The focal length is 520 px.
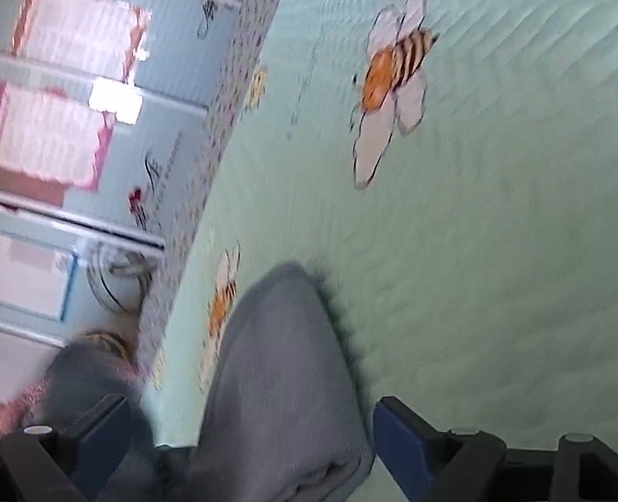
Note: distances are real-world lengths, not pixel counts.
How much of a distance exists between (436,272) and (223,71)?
4.270 feet

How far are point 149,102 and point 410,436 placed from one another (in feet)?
7.807

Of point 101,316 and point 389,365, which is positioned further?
point 101,316

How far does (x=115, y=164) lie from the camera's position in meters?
2.306

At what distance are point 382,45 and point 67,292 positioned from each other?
2.526m

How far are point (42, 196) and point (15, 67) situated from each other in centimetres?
64.7

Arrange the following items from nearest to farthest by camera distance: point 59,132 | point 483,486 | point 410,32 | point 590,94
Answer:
point 483,486
point 590,94
point 410,32
point 59,132

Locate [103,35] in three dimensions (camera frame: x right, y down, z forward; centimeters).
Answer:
(-90.4, -99.2, 209.1)

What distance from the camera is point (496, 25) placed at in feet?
0.654

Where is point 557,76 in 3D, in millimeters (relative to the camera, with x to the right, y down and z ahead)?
(86, -60, 158)

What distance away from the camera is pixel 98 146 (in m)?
2.256

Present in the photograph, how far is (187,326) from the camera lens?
773 millimetres

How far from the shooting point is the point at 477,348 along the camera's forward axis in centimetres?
16.5

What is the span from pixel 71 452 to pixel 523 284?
13.3cm

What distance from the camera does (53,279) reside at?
2.423 m

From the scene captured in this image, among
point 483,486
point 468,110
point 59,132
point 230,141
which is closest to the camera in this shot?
point 483,486

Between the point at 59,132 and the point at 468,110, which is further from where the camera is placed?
the point at 59,132

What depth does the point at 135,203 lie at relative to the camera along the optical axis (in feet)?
7.843

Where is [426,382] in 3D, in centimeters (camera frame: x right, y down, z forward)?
(4.4, 4.8, 18.6)

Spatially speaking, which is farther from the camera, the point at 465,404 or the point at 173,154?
the point at 173,154

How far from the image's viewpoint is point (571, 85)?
0.150 m

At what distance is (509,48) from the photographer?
0.189 meters

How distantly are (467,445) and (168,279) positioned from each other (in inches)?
46.56
